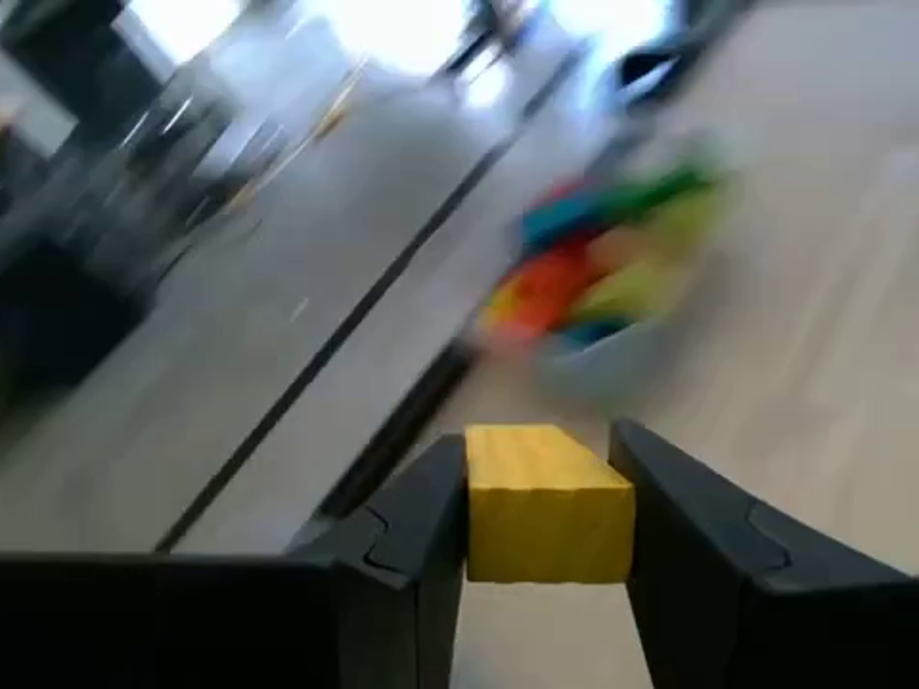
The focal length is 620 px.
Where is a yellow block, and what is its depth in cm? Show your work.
Pixel: (548, 502)
Edge pixels: (470, 503), (634, 503)
Span in pixels = 634 − 470 = 164 px
Actual span ≈ 2.3 cm
Distance from the camera = focal length × actual span ÷ span in pixels = 620 × 2.3 ÷ 164 = 8.7 cm
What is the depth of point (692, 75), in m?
0.57
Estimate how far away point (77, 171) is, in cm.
254.0
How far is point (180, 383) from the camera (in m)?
2.26
